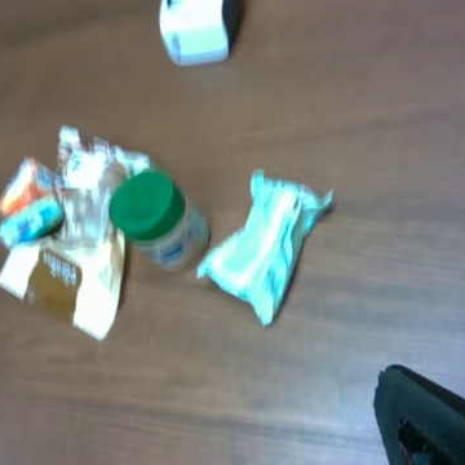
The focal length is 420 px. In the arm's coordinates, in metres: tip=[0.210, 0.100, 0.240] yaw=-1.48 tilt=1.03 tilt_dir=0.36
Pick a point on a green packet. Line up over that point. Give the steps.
Green packet: pixel (248, 265)
Spot straight below the gripper: (327, 452)
Error right in the picture ~ -0.036 m
Error up in the picture ~ 0.139 m
Picture right, in the arm's axes = (cos(yaw), sin(yaw)) = (cos(-1.48), sin(-1.48)) = (0.091, -0.996)
Picture up, in the arm's axes = (-sin(yaw), cos(yaw)) = (0.996, 0.091)
Move = error right * picture right + error up * picture up = -0.036 * (0.091, -0.996) + 0.139 * (0.996, 0.091) = (0.135, 0.049) m
Goal = tip + move = (0.210, 0.100) + (0.135, 0.049) = (0.345, 0.149) m
Distance to move = sqrt(0.135**2 + 0.049**2) = 0.144 m
Lined up before moving (within 0.02 m)? 0.144 >= 0.02, so no
